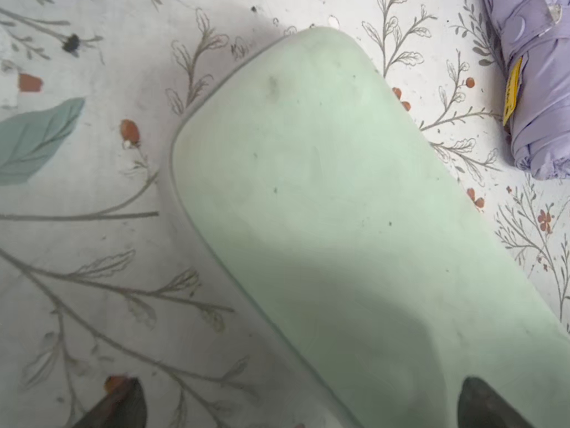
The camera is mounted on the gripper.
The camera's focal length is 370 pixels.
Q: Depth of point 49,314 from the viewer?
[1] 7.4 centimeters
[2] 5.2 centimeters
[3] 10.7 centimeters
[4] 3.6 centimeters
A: 3
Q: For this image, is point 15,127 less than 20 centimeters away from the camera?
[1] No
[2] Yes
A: 2
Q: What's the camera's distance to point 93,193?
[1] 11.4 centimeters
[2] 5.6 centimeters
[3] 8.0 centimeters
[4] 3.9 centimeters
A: 1
